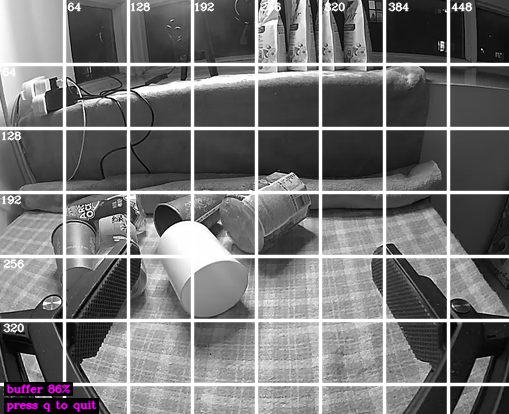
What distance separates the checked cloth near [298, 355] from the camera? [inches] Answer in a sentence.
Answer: The picture puts the checked cloth near [298, 355] at a depth of 9.2 inches.
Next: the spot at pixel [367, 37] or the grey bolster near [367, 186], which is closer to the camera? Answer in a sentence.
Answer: From the camera's viewpoint, the closer of the spot at pixel [367, 37] and the grey bolster near [367, 186] is the grey bolster near [367, 186].
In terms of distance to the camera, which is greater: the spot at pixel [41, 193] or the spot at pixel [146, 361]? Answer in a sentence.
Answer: Seen from the camera, of the spot at pixel [41, 193] and the spot at pixel [146, 361] the further one is the spot at pixel [41, 193].
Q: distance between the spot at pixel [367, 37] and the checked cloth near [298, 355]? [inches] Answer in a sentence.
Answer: The spot at pixel [367, 37] and the checked cloth near [298, 355] are 22.6 inches apart.
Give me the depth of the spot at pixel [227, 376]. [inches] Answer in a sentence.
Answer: In this image, the depth of the spot at pixel [227, 376] is roughly 8.7 inches.
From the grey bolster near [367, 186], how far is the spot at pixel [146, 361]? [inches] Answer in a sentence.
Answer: A string stretched from the grey bolster near [367, 186] to the spot at pixel [146, 361] would measure 14.4 inches.
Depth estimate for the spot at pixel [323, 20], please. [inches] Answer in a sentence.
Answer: From the lens, the spot at pixel [323, 20] is about 18.8 inches away.
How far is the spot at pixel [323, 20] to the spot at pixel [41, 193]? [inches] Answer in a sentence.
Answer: Measured point to point, the spot at pixel [323, 20] and the spot at pixel [41, 193] are 27.4 inches apart.
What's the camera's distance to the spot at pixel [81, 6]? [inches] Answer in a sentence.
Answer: The spot at pixel [81, 6] sits 27.1 inches from the camera.
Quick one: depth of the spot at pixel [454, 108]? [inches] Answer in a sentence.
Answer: The distance between the lens and the spot at pixel [454, 108] is 14.9 inches.
